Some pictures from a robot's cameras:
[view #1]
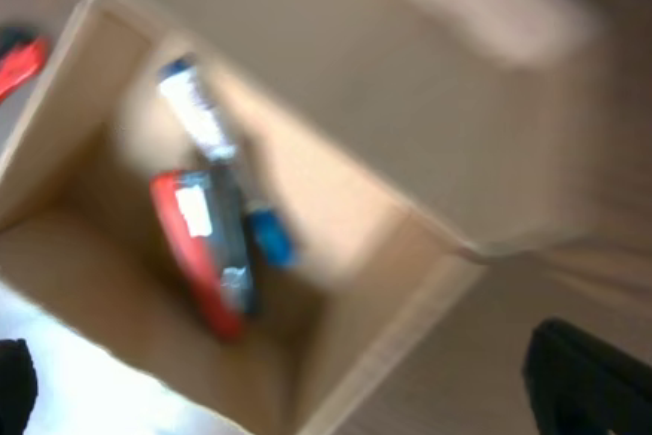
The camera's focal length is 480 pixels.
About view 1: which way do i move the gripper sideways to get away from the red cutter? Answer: right
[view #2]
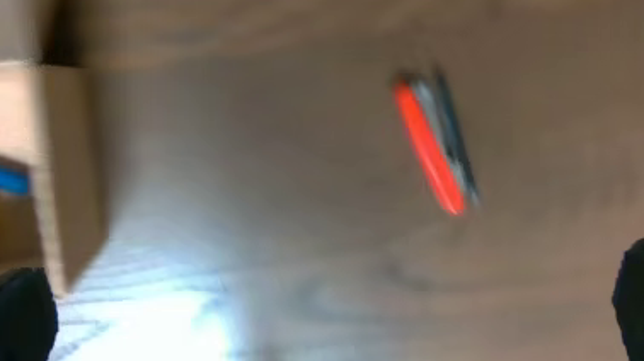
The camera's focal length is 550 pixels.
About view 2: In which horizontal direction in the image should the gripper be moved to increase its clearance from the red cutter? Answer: left
